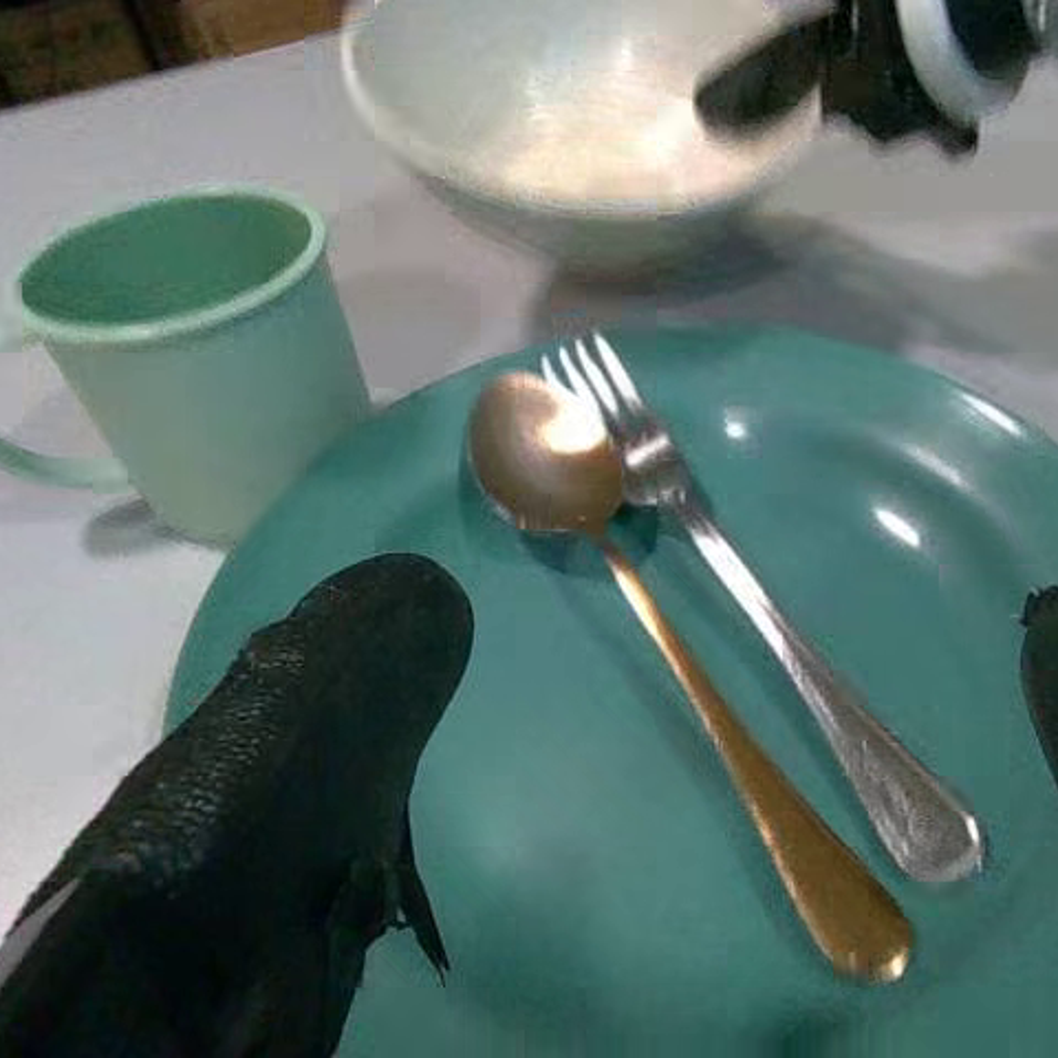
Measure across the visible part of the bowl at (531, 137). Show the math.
True span ~ 13.5 cm
Edges: (378, 137), (812, 137)
Apparent span = 812 - 378 = 434 px
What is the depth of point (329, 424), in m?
0.26
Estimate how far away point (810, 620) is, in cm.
23.9
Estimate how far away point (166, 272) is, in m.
0.27
